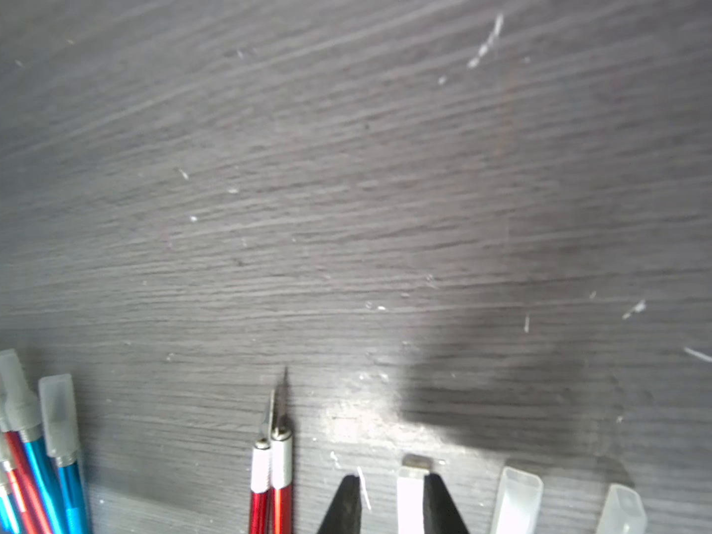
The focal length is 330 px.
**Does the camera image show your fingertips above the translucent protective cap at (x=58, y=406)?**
no

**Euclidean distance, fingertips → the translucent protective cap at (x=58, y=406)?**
191mm

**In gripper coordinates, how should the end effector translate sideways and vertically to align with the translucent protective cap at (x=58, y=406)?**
left 176mm / down 34mm

